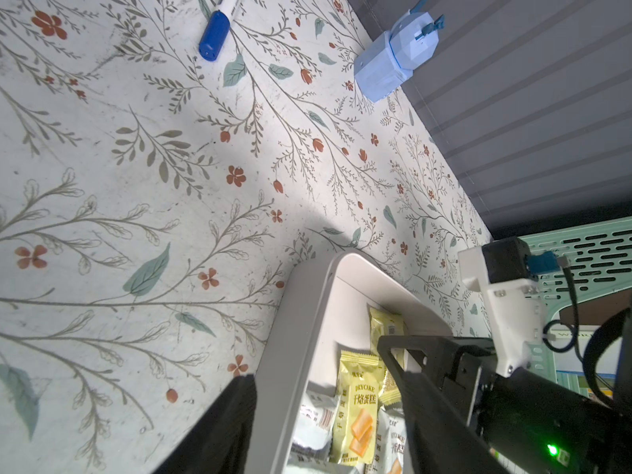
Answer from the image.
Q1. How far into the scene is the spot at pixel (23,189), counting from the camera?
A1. 14.1 cm

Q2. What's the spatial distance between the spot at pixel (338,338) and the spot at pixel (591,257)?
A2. 47.2 cm

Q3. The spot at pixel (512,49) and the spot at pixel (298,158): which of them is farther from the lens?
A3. The spot at pixel (512,49)

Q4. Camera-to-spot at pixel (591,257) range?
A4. 42.4 cm

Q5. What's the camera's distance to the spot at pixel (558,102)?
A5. 38.9 cm

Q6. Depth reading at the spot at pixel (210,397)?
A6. 17.7 cm

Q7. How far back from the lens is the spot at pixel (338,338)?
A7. 25.1 cm

